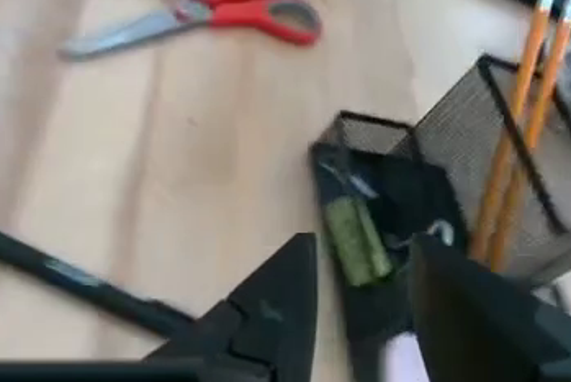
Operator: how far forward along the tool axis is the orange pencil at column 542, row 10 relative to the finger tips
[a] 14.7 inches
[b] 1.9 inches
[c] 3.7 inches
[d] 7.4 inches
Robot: [d] 7.4 inches
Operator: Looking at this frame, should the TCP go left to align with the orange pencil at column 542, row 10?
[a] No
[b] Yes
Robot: [a] No
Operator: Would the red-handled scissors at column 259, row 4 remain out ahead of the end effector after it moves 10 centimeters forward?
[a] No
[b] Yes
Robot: [b] Yes
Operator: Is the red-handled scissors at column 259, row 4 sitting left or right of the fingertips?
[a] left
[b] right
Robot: [a] left
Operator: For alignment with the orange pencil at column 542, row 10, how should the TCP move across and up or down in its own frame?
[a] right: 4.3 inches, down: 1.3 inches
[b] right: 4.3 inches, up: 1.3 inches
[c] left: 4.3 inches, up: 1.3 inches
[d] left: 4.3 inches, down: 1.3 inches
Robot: [b] right: 4.3 inches, up: 1.3 inches
